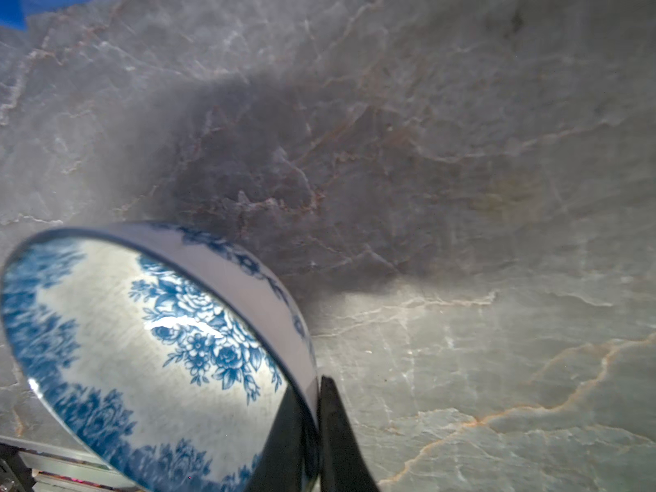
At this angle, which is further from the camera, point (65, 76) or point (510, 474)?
point (510, 474)

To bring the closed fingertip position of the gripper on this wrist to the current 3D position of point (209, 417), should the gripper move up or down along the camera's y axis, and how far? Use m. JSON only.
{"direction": "down", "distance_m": 0.030}

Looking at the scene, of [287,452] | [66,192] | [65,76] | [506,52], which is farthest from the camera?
[66,192]

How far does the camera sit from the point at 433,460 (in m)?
0.159

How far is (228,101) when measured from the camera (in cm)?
10.5

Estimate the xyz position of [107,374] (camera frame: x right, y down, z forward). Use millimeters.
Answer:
(-99, 54, 119)

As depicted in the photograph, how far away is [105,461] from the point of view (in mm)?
114

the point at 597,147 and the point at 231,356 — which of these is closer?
the point at 597,147

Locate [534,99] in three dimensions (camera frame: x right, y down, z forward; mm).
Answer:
(65, -44, 91)

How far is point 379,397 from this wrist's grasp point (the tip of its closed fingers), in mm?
68

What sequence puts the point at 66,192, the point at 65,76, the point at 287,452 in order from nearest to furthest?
the point at 287,452
the point at 65,76
the point at 66,192

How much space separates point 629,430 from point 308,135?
0.595 feet

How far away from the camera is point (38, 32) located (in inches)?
4.18

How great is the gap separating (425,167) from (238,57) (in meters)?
0.079

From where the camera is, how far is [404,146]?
10.2cm

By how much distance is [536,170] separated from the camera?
0.325ft

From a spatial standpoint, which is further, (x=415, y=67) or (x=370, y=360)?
(x=370, y=360)

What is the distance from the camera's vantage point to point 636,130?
9.1cm

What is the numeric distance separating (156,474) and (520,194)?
18.1 cm

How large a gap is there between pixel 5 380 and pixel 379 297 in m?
0.311

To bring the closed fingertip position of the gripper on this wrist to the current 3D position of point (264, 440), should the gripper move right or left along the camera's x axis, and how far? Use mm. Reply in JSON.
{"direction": "left", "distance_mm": 22}

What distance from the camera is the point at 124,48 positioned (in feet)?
0.340

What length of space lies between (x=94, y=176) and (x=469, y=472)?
242mm

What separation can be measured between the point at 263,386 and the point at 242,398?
1.3 cm

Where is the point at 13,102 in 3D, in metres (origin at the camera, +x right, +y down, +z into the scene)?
(-0.150, -0.064, 0.120)

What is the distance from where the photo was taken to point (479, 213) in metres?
0.107

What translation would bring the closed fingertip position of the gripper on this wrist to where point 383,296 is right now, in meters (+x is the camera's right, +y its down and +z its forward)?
(0.032, -0.027, 0.031)
